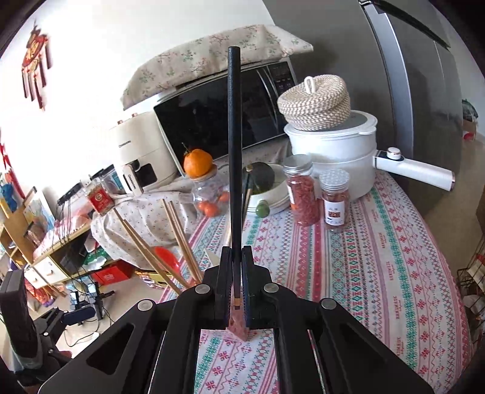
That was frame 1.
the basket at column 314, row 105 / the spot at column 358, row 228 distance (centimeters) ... 25.8
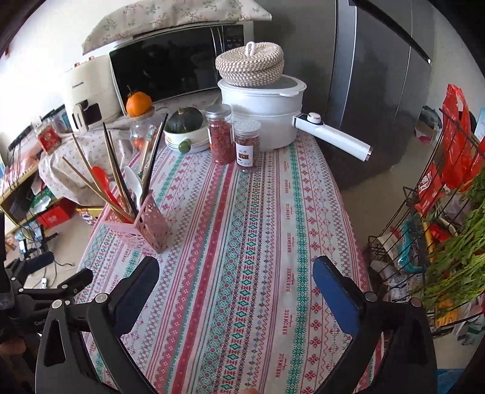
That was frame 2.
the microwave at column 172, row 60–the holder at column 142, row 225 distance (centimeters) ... 52.9
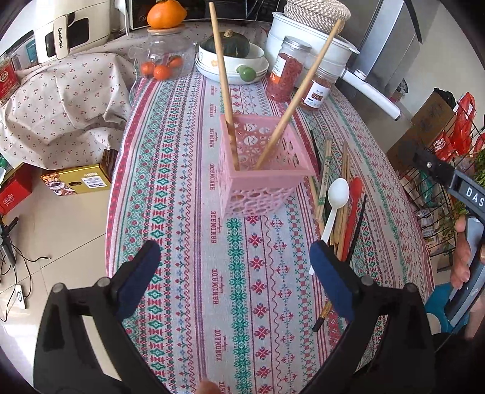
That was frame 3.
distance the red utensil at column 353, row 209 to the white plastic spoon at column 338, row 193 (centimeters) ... 3.9
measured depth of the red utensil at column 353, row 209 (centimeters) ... 25.9
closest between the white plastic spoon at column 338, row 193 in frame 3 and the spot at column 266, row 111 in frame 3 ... white plastic spoon at column 338, row 193 in frame 3
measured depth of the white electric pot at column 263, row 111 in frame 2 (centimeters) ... 39.0
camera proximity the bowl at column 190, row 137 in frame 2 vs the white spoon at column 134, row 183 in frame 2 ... white spoon
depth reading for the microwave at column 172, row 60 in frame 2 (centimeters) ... 43.9
